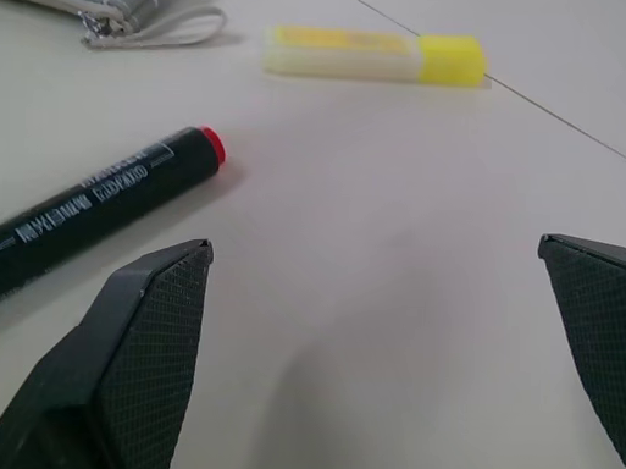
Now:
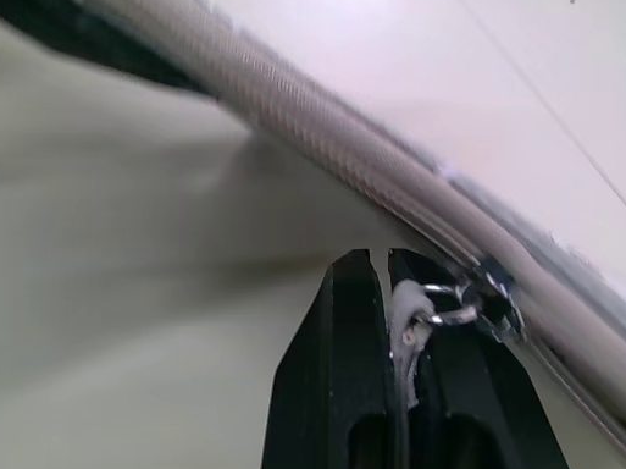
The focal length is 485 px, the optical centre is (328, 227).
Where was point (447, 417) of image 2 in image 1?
on the gripper
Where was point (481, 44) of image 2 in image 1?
out of view
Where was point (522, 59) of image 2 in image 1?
out of view
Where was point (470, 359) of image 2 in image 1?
on the gripper
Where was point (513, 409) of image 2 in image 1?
on the gripper
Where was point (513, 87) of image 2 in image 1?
out of view
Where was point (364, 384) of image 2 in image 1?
on the gripper
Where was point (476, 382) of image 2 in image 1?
on the gripper
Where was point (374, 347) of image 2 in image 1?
on the gripper
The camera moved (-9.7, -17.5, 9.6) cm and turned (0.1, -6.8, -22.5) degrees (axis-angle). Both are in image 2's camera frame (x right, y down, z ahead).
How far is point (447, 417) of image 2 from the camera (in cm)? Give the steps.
In image 1: it moves with the camera, so can't triangulate
Depth ≈ 5.8 cm
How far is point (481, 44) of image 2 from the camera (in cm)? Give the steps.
In image 1: out of view, so can't triangulate
Depth ≈ 28.6 cm
